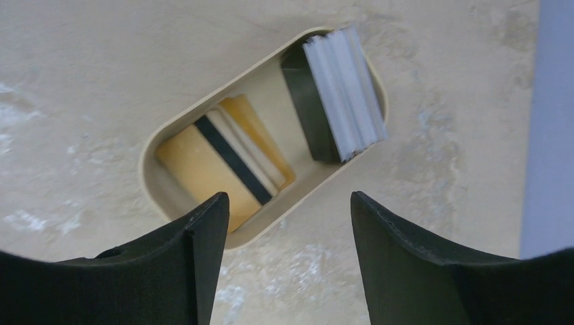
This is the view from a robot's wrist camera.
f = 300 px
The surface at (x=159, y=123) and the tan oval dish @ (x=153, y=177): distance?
Roughly 1.7 inches
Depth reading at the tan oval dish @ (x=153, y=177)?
Roughly 8.3 inches
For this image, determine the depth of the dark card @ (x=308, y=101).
Roughly 9.2 inches
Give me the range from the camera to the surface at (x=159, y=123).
Roughly 8.9 inches
